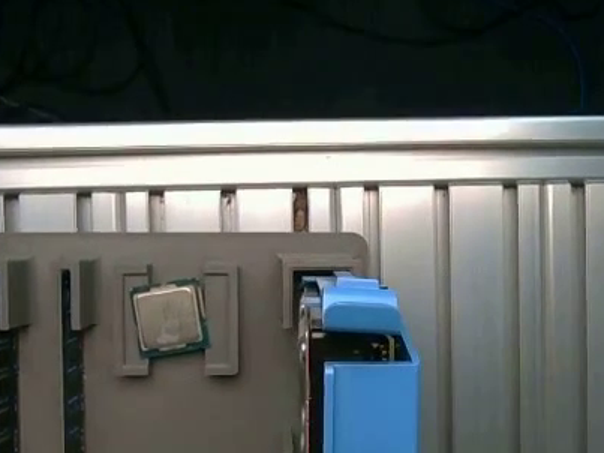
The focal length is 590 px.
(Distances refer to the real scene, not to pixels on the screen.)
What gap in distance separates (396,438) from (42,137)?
284mm

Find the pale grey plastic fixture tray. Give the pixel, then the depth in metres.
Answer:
[249,267], 0.327 metres

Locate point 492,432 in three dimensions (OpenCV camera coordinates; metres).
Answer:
(0.110, 0.119, 0.333)

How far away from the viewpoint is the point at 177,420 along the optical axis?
1.058 feet

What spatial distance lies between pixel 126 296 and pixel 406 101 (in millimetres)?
932

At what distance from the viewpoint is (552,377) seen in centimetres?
33.5

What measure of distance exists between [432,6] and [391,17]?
8.2 centimetres

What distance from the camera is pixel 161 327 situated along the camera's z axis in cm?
31.1

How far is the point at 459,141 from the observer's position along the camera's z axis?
33.7 cm

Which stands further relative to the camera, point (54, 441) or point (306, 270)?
point (54, 441)

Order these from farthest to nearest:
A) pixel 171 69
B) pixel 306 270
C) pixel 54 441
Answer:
pixel 171 69 > pixel 54 441 > pixel 306 270

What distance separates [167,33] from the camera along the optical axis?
1.15m

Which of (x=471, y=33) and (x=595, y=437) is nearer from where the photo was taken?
(x=595, y=437)

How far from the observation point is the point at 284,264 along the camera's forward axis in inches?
11.86

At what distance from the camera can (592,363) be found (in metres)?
0.34

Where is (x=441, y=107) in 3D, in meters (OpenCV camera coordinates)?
(0.270, -0.230, 1.155)

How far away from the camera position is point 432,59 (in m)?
1.16

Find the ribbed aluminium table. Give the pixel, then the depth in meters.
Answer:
[588, 341], 0.336 meters

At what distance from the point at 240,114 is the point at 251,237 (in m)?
0.86
